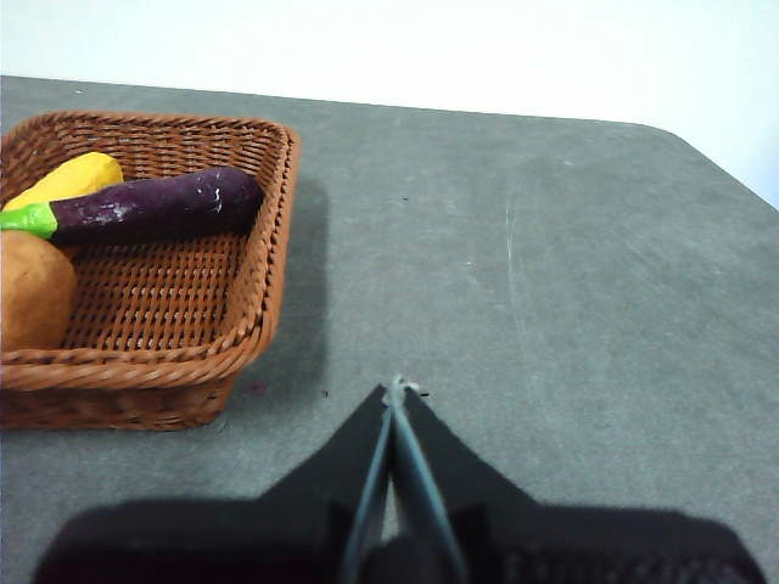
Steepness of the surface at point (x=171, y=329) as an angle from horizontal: 3°
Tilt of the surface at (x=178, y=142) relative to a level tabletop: 73°
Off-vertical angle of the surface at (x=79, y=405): 19°
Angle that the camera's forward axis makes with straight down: 55°
